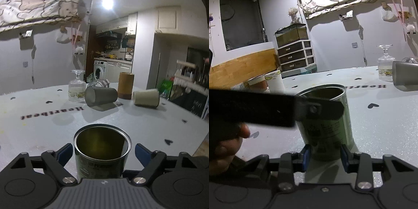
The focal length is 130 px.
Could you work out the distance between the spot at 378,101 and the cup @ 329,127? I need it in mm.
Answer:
188
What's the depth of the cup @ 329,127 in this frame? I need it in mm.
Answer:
138
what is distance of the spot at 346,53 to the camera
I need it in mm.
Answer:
1225
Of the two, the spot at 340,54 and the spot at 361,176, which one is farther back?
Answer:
spot at 340,54
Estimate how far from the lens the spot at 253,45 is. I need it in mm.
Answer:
1333
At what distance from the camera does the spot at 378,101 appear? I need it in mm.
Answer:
273
